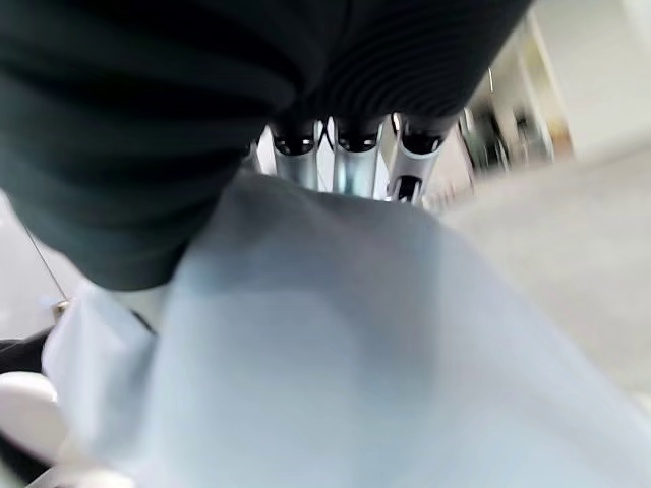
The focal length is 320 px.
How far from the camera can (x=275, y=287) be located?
74 mm

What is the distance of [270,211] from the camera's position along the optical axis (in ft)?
0.264

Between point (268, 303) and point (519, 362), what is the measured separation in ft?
0.213

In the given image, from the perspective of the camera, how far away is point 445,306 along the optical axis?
0.082 meters

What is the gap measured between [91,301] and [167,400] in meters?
0.032

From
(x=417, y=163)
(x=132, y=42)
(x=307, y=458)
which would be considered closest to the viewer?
(x=132, y=42)

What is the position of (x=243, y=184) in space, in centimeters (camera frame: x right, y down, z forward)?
(-1.7, -1.9, 8.2)

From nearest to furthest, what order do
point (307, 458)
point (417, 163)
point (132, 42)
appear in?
point (132, 42) → point (307, 458) → point (417, 163)

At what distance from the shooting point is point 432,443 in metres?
0.070

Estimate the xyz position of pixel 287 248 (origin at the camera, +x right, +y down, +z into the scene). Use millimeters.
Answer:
(-5, -3, 77)

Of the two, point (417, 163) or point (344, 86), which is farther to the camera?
point (417, 163)

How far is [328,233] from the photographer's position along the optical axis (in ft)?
0.268

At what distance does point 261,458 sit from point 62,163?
6.5 centimetres

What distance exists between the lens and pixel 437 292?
0.083m

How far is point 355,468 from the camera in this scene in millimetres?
67

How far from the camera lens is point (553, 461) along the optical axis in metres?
0.075

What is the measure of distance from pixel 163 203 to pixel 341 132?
0.073 metres

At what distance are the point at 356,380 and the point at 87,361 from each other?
0.066m

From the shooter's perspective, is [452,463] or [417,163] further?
[417,163]

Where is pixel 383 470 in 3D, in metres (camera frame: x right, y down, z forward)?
(0.015, 0.044, 0.068)

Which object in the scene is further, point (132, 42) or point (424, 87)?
point (424, 87)

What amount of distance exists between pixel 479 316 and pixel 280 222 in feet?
0.187

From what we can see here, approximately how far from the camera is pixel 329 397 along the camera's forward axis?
0.227 feet
